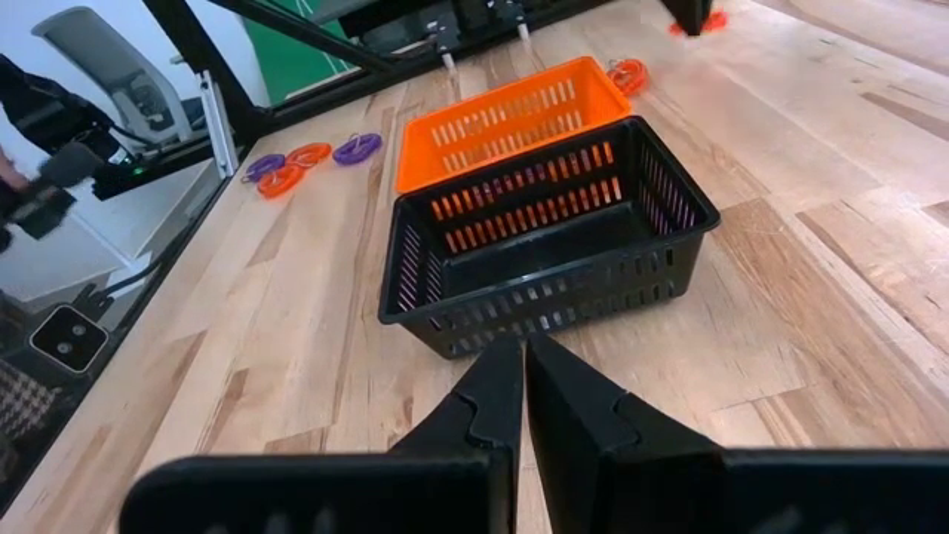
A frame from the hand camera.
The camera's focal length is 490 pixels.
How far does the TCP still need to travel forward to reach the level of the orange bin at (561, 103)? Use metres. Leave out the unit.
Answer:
0.303
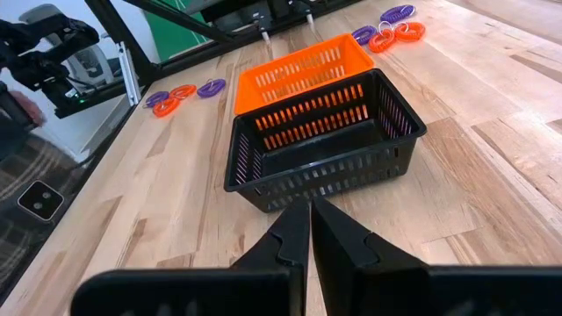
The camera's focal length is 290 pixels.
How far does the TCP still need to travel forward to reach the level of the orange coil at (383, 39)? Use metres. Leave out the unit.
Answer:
0.387
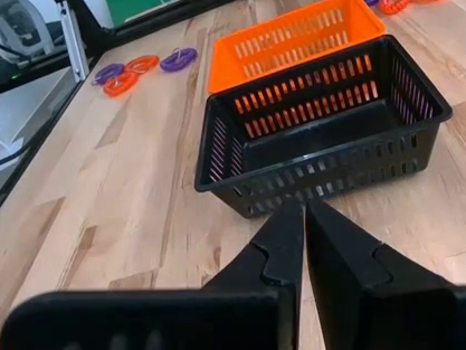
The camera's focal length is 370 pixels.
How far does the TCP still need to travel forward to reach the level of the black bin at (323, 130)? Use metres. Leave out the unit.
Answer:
0.194
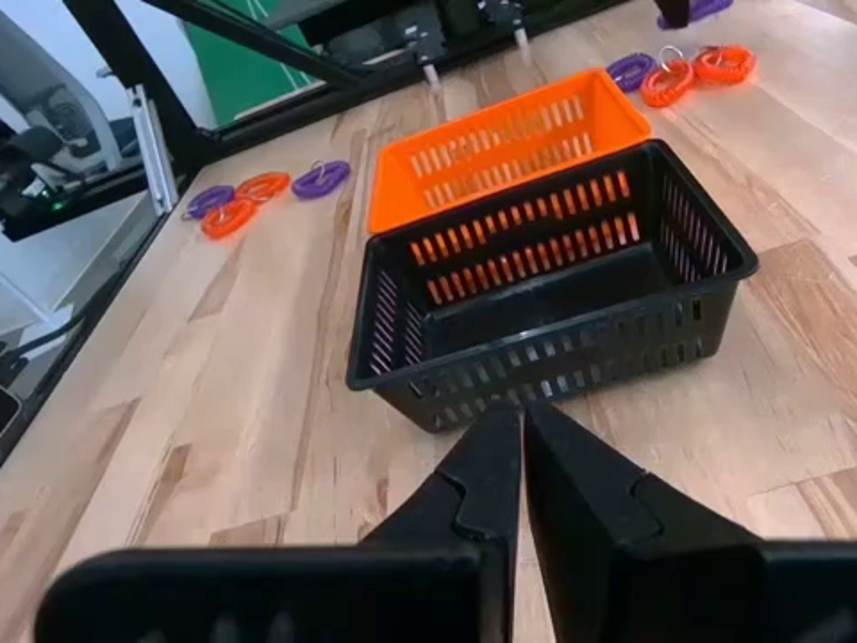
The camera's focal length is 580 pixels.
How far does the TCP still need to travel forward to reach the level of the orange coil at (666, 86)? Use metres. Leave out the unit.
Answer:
0.381
